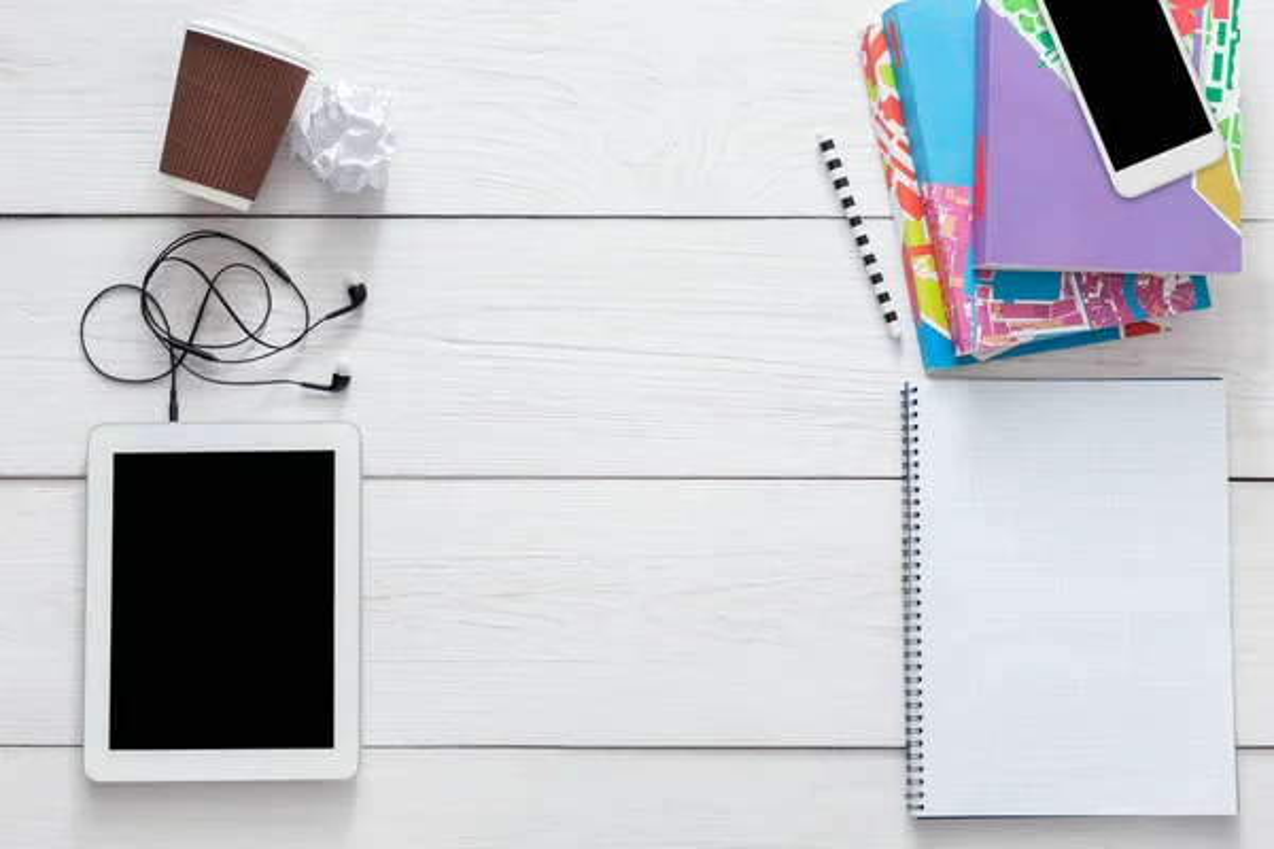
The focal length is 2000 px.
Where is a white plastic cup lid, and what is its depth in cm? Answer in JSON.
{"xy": [255, 39], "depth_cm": 129.3}
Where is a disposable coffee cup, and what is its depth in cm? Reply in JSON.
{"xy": [232, 109], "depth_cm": 131.3}
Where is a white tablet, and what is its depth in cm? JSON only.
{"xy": [221, 603], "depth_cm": 134.8}
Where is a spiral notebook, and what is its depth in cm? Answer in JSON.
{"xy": [1069, 601], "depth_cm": 137.5}
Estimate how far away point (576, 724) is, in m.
1.375
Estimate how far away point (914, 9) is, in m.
1.363
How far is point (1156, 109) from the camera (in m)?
1.336
